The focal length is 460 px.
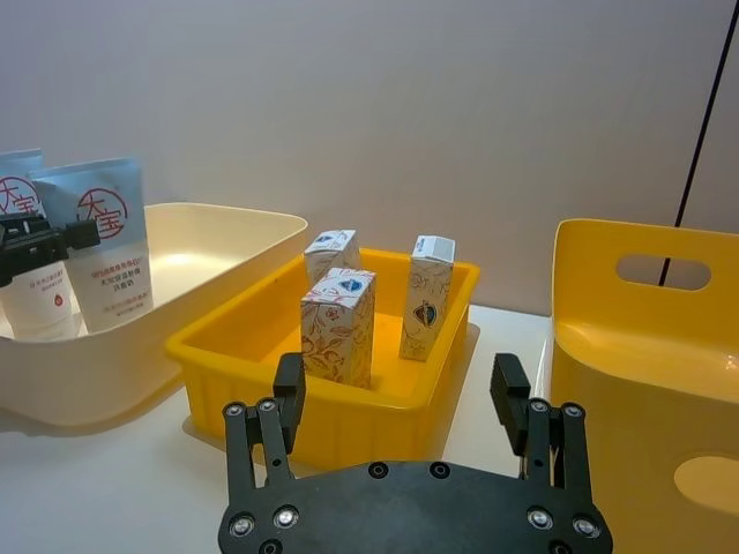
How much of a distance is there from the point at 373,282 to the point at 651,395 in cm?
19.1

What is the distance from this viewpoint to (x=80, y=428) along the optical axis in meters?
0.32

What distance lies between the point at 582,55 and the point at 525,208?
5.86 inches

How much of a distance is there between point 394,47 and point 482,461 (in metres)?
0.40

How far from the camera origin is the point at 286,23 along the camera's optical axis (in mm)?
496

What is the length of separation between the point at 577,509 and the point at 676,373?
0.38m

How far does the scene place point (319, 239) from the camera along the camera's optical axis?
40.7 cm

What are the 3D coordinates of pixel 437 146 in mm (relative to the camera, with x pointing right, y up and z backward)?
(70, 141, -486)

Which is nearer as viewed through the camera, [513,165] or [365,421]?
[365,421]

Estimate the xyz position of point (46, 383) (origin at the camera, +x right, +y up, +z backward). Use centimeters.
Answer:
(-21.4, -7.0, -29.6)

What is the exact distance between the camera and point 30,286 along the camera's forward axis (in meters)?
0.39

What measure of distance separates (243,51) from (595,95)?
0.39 metres

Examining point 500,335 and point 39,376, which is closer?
point 39,376

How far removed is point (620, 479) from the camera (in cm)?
21.0

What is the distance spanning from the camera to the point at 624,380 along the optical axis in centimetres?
18.9

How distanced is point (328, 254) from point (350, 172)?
18.6 cm

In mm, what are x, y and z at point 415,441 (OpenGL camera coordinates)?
(25, -95, -261)

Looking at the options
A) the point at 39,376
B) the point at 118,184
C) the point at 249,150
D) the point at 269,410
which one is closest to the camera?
the point at 269,410

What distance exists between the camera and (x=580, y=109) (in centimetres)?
42.7

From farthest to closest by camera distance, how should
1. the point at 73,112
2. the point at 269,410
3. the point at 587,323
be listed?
the point at 73,112, the point at 587,323, the point at 269,410

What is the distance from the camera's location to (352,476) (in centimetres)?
11.7

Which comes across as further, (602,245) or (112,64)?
(112,64)

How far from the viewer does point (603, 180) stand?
441mm
